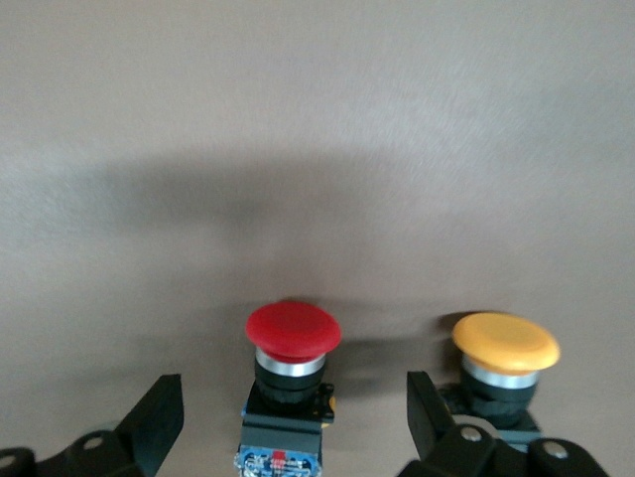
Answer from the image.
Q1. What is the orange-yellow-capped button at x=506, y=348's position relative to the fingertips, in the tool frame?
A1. 9 cm right, 2 cm up and 1 cm back to reach the orange-yellow-capped button at x=506, y=348.

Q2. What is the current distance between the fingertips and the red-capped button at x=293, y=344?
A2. Close to 2 cm.

